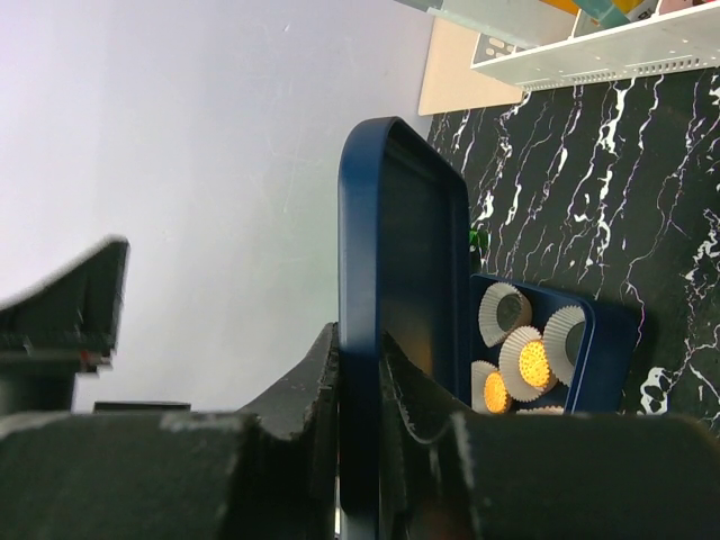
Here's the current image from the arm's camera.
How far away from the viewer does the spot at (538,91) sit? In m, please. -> 0.543 m
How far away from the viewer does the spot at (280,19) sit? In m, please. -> 0.720 m
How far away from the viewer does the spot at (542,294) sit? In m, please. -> 0.485 m
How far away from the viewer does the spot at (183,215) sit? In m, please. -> 0.770 m
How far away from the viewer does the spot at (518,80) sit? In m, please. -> 0.529 m
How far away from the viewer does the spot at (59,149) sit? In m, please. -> 0.682 m
